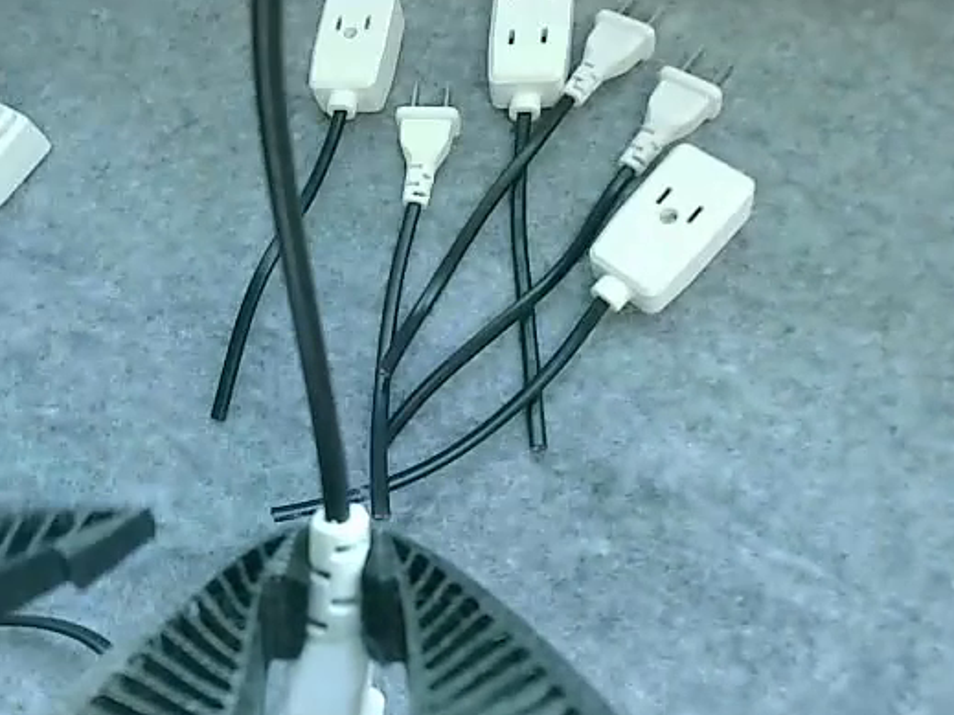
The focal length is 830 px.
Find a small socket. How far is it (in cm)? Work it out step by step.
Location: (355, 45)
Edges: (315, 42), (398, 57)
Size in the image = sqrt((398 - 315)^2 + (57 - 42)^2) = 84 px
Real size: about 3.3 cm
Depth = focal length * real size / size in the image = 830 * 3.3 / 84 = 32.6 cm
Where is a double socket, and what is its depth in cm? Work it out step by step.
Location: (530, 37)
Edges: (489, 45), (570, 45)
Size in the image = 570 - 489 = 81 px
Real size: about 2.9 cm
Depth = focal length * real size / size in the image = 830 * 2.9 / 81 = 29.7 cm
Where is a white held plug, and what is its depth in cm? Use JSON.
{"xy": [326, 684], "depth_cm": 12.4}
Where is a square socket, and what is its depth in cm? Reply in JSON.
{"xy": [671, 225], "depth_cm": 25.9}
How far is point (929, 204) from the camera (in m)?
0.264
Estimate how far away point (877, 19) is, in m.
0.297
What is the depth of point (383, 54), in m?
0.316
